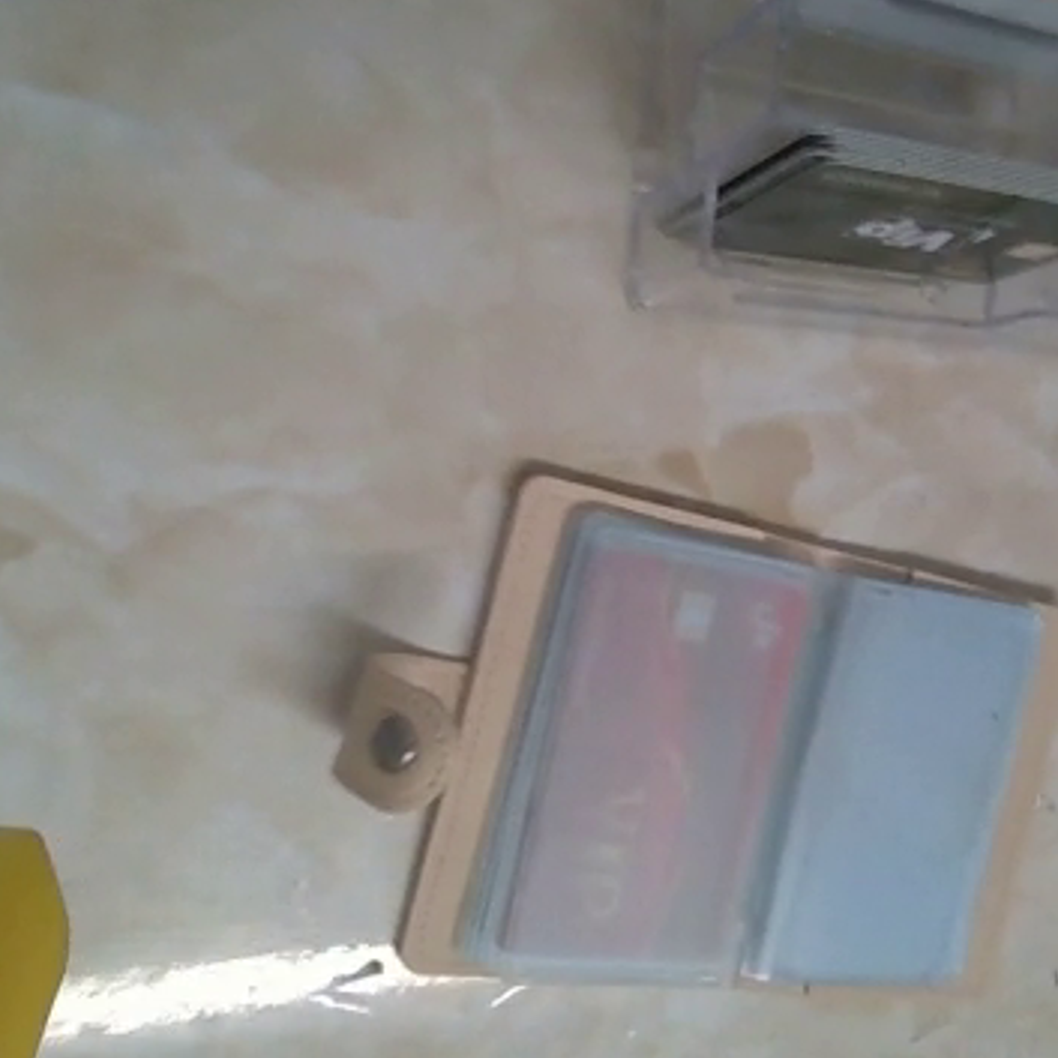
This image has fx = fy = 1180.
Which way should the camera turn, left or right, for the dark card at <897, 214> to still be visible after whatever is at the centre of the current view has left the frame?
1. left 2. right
2.
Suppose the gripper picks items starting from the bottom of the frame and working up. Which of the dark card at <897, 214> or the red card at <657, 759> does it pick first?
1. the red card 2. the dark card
1.
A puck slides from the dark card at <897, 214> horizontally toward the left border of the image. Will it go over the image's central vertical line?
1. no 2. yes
2.
